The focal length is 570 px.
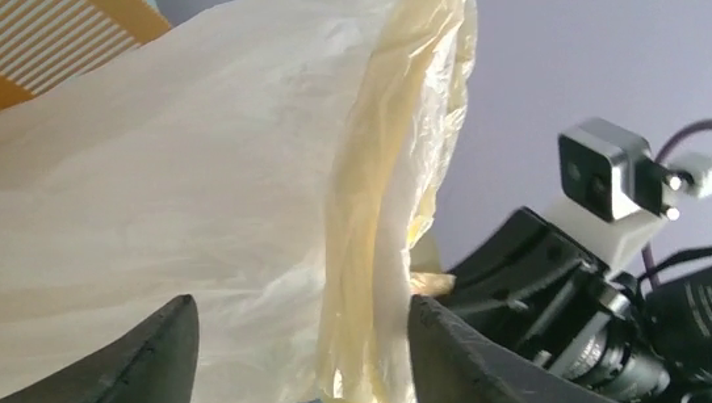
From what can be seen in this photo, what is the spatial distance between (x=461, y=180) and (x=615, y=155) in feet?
1.801

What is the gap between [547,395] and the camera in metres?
0.083

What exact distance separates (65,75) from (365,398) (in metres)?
0.285

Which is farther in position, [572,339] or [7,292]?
[572,339]

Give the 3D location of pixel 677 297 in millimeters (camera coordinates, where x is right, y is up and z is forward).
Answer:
(171, -52, 314)

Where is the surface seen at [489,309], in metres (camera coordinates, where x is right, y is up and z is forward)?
(0.066, -0.054, 0.286)

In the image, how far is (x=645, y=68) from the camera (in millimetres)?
722

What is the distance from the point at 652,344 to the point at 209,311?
0.837ft

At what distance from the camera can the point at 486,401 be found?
0.274 ft

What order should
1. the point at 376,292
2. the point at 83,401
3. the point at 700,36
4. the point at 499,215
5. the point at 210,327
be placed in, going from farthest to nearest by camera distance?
the point at 499,215 > the point at 700,36 > the point at 210,327 > the point at 376,292 > the point at 83,401

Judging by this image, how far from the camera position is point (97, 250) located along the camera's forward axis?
0.210 metres

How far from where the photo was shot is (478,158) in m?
0.811

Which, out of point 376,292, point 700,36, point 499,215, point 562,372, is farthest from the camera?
point 499,215

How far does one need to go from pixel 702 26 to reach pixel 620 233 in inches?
20.69

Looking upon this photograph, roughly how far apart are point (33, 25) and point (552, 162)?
0.652m

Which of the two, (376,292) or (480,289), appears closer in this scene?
(376,292)

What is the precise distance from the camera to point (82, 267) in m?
0.208

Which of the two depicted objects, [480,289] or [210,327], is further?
[480,289]

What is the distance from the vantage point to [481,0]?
30.15 inches

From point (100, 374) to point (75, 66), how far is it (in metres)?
0.294

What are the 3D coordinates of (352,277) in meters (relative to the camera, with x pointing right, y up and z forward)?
(-0.001, -0.021, 0.154)

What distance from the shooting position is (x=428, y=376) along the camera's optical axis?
0.121 m

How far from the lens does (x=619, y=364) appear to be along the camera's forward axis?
1.046 feet
